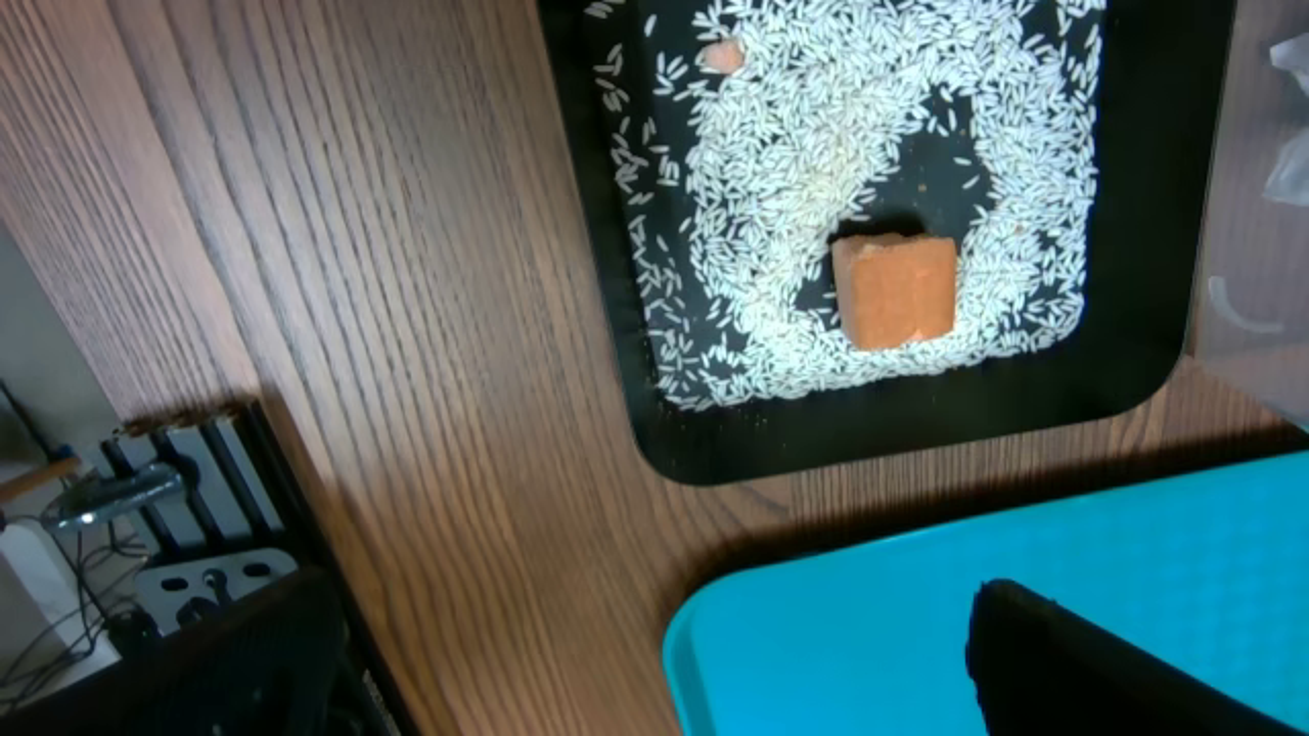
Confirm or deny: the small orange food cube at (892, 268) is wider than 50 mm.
Nope
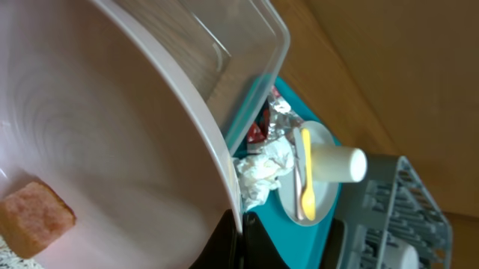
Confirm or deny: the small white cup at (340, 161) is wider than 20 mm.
Yep
